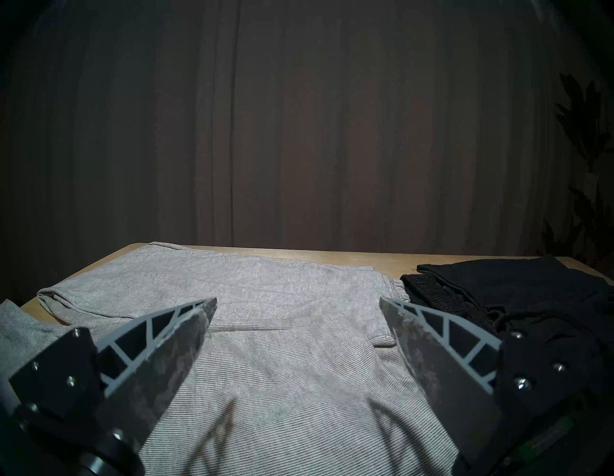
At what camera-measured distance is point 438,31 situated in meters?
0.80

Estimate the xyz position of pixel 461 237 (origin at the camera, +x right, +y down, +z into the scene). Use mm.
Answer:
(747, 4, 1023)

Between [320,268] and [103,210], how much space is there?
114.6 centimetres

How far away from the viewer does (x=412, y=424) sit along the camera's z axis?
0.379 feet

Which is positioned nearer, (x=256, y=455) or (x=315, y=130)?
(x=256, y=455)

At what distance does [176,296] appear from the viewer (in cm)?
28.8

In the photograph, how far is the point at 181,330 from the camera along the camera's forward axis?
3.15 inches

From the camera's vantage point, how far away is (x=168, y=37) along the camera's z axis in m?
0.81

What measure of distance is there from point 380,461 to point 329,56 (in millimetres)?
1130

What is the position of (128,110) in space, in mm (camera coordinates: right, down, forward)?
(-743, -543, 875)

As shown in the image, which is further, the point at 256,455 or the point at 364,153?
the point at 364,153

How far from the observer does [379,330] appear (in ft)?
0.69

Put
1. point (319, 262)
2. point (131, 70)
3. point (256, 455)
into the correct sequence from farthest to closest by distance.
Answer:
point (131, 70), point (319, 262), point (256, 455)

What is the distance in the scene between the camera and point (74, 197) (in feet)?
3.12

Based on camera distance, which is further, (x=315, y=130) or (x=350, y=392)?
(x=315, y=130)

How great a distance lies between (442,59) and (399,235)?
0.78 metres

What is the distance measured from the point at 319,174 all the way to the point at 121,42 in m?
1.09

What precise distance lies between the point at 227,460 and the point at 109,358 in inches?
3.99

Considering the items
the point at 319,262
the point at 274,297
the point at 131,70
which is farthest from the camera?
the point at 131,70

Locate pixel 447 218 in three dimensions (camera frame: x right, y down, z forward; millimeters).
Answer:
(657, -82, 1002)

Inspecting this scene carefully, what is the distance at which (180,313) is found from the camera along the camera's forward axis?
0.09 m

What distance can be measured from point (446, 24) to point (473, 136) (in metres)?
0.52

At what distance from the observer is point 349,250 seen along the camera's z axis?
3.453 ft
